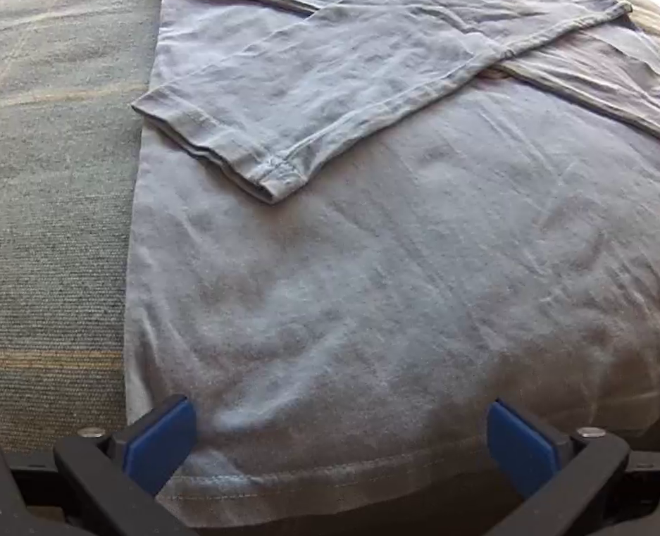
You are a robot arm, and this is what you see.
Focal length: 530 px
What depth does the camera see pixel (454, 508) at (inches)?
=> 6.9 inches
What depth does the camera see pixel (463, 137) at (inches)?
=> 9.4 inches
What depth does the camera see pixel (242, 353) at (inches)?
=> 6.7 inches
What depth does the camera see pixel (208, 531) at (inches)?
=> 5.7 inches
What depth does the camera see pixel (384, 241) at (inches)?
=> 7.9 inches
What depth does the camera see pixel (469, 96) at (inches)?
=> 10.2 inches
